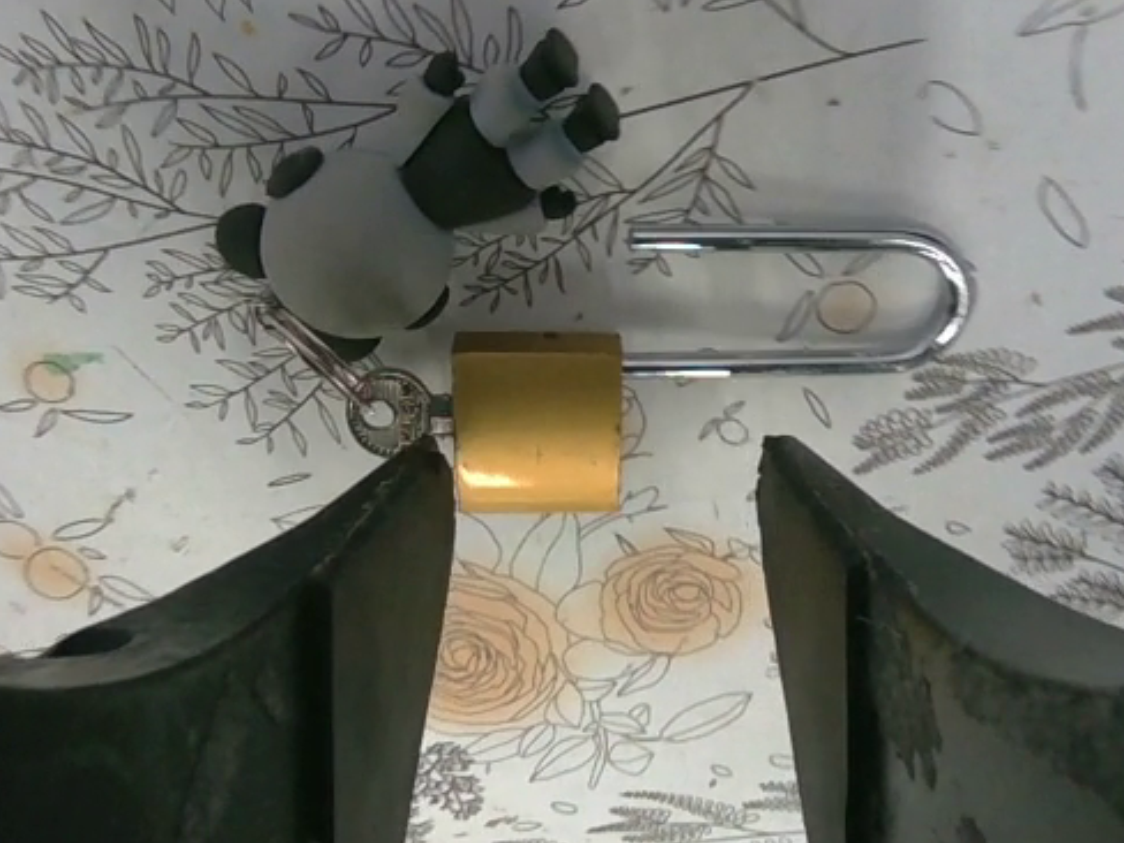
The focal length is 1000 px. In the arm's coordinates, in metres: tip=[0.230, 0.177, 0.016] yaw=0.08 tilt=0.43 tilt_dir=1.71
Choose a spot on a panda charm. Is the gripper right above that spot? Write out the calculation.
Panda charm: at (346, 236)
Spot straight below the gripper: (605, 450)
Offset right in the image ≈ -0.034 m
Offset up in the image ≈ 0.035 m
Image right, in the arm's axes = (cos(yaw), sin(yaw)) = (cos(0.08), sin(0.08)) = (0.997, 0.080)
Image up, in the arm's axes = (-sin(yaw), cos(yaw)) = (-0.080, 0.997)
Move = offset right × image right + offset up × image up = -0.034 × (0.997, 0.080) + 0.035 × (-0.080, 0.997) = (-0.037, 0.032) m
New position = tip + move = (0.230, 0.177) + (-0.037, 0.032) = (0.193, 0.209) m
Length of the move = √((-0.037)² + 0.032²) = 0.049 m
Lined up (within 0.02 m)? 0.049 ≥ 0.02, so no
